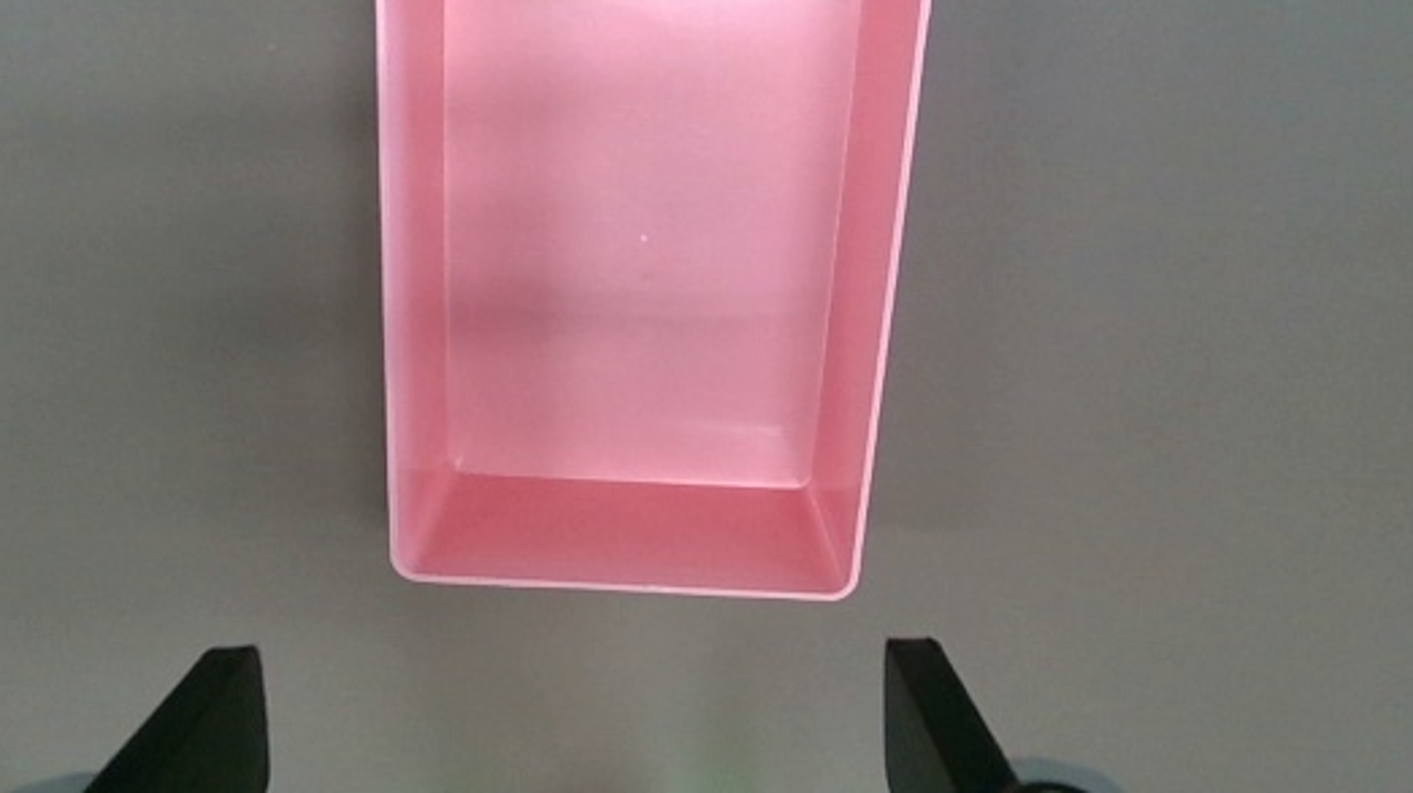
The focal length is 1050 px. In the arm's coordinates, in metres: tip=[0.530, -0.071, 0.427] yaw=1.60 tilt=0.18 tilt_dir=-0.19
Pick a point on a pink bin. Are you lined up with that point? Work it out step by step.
Pink bin: at (648, 139)
Spot straight below the gripper: (646, 164)
Gap right in the image ≈ 0.001 m
Gap up in the image ≈ 0.013 m
Image right, in the arm's axes = (cos(yaw), sin(yaw)) = (cos(1.60), sin(1.60)) = (-0.029, 1.000)
Image up, in the arm's axes = (-sin(yaw), cos(yaw)) = (-1.000, -0.029)
Move = gap right * image right + gap up * image up = 0.001 * (-0.029, 1.000) + 0.013 * (-1.000, -0.029) = (-0.013, 0.001) m
New position = tip + move = (0.530, -0.071) + (-0.013, 0.001) = (0.517, -0.070) m
Length of the move = sqrt((-0.013)^2 + 0.001^2) = 0.013 m
Lined up (within 0.02 m)? 0.013 < 0.02, so yes
